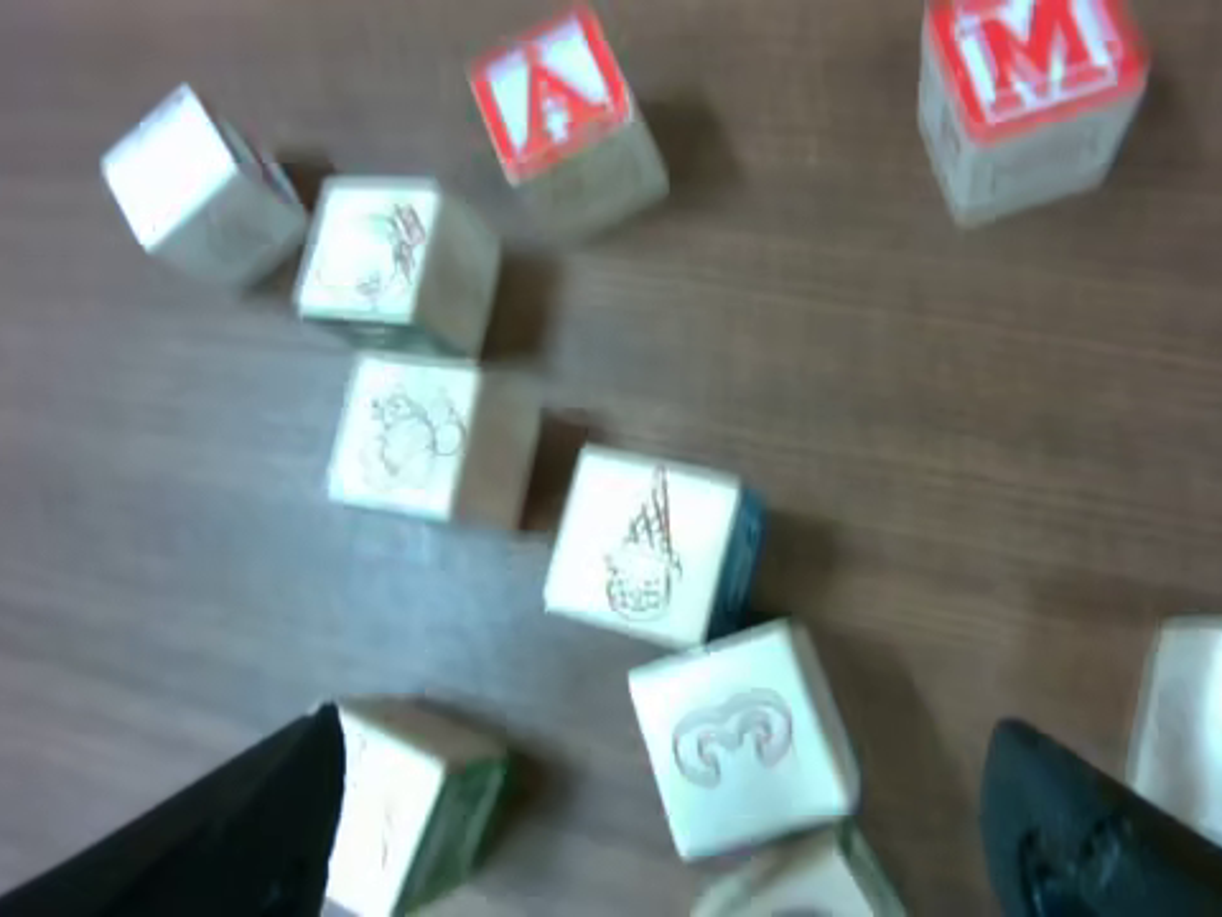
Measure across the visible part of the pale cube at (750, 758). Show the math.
Real span ≈ 3.2 cm
Edges: (712, 644), (777, 837)
Span in pixels = √((777 − 712)² + (837 − 644)²) = 204 px
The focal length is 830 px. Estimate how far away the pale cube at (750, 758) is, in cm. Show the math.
Depth = focal length × real span ÷ span in pixels = 830 × 3.2 ÷ 204 = 13.0 cm
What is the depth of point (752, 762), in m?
0.136
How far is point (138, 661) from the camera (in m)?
0.205
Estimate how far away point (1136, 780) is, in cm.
13.6
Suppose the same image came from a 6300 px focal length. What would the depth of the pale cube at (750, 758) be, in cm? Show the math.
Depth = focal length × real span ÷ span in pixels = 6300 × 3.2 ÷ 204 = 98.8 cm
